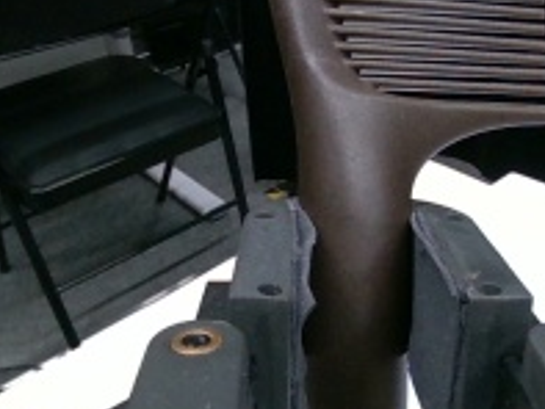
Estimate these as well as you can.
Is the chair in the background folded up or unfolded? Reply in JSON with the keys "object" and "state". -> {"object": "chair", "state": "unfolded"}
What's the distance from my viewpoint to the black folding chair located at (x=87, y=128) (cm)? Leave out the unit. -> 108.6
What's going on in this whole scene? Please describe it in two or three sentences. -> Two dark grey gripper jaws sit on either side of a smooth brown post that joins a section of thin horizontal slats. Below and behind them is a bright white surface. On the left, a black chair with thin legs stands on a grey floor.
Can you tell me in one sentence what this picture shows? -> A close-up from a gripper's camera shows a brown, slatted object with a smooth curved post between two dark grey jaws, with a black chair in the background.
